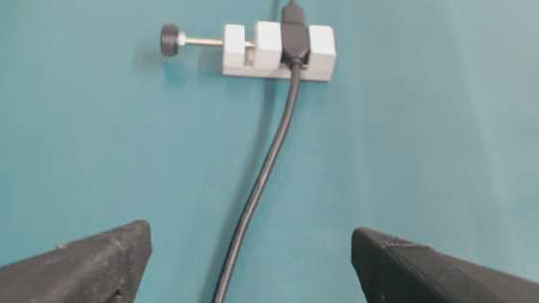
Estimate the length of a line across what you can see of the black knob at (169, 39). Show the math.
True span ≈ 1.9 cm
Edges: (169, 23), (169, 55)
Span in the image = 55 - 23 = 32 px
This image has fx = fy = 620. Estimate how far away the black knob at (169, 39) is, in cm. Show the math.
Depth = focal length × true span / span in the image = 620 × 1.9 / 32 = 36.8 cm
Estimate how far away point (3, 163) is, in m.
0.335
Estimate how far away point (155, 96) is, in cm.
37.1
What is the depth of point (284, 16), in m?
0.392
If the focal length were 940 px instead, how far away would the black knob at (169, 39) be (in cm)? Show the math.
Depth = focal length × true span / span in the image = 940 × 1.9 / 32 = 55.8 cm
